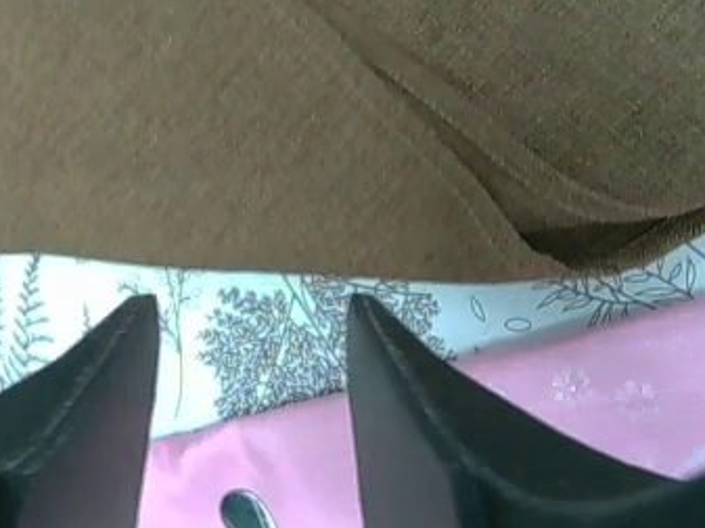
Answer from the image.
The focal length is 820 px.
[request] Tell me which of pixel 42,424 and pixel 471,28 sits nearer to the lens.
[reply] pixel 42,424
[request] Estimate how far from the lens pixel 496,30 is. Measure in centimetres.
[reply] 24.1 centimeters
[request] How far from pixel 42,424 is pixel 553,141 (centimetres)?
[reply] 18.5 centimeters
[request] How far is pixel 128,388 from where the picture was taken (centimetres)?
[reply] 11.1 centimeters
